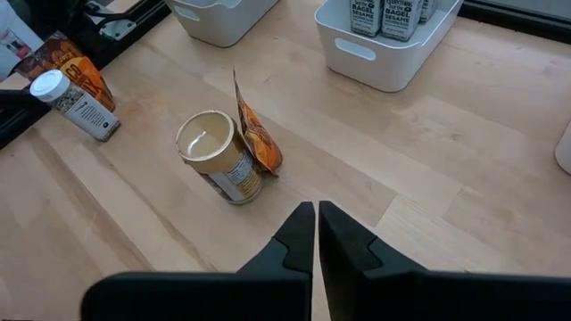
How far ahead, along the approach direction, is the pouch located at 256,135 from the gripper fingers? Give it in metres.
0.199 m
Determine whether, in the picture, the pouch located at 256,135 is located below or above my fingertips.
above
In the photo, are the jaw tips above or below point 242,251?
above
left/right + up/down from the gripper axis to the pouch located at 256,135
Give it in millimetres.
left by 43 mm and down by 25 mm
